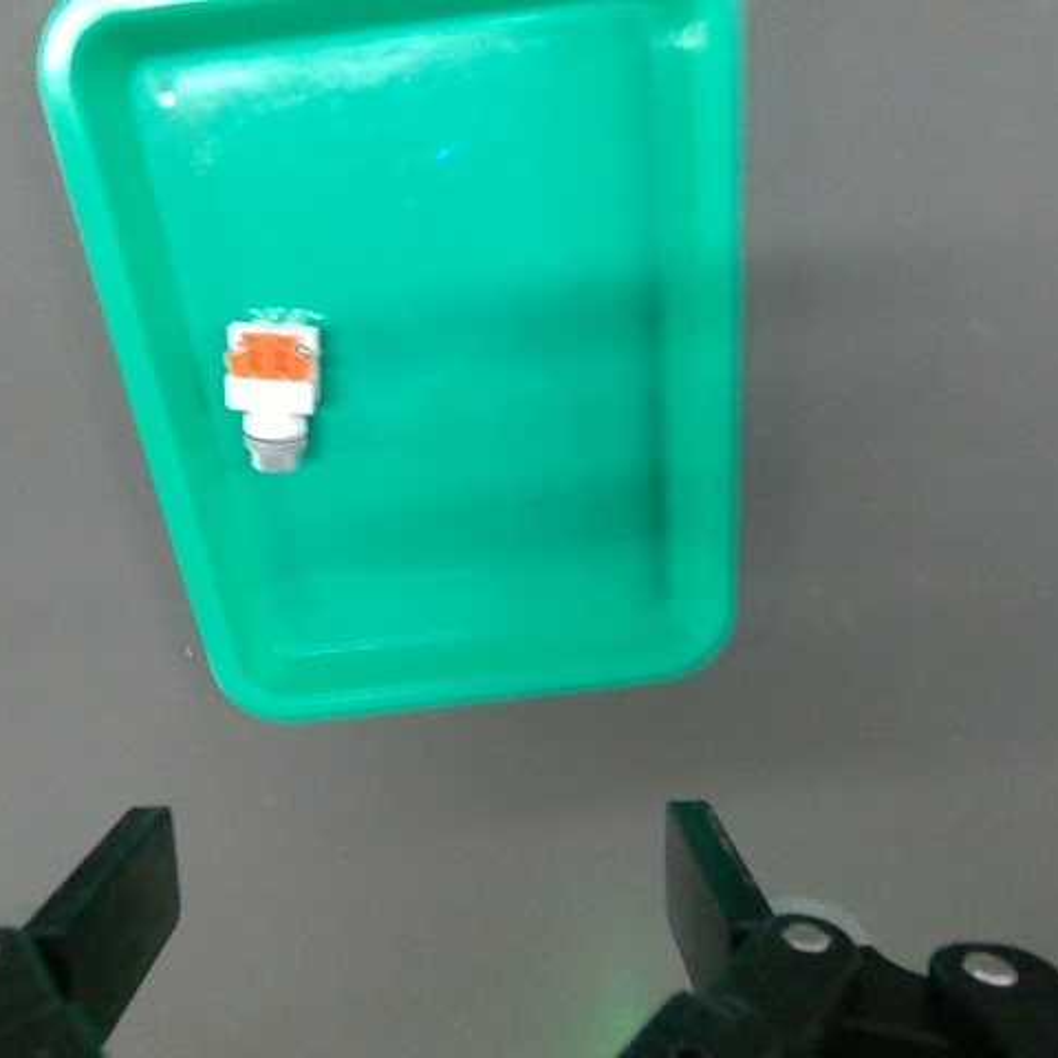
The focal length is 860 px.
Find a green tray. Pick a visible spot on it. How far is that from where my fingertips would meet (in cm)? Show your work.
Where the fingertips would meet: at (424, 861), depth ~ 16.4 cm
Green tray: at (494, 186), depth ~ 36.3 cm
Forward = object depth - fingertip depth = 36.3 - 16.4 = 19.9 cm
Right of the fingertips ~ 1.7 cm
Down from the fingertips ~ -21.2 cm
Straight-line distance = sqrt(forward**2 + right**2 + down**2) = sqrt(19.9**2 + 1.7**2 + (-21.2)**2) = 29.1 cm
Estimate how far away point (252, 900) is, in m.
0.539
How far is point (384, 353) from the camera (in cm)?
39.2
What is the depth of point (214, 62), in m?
0.339
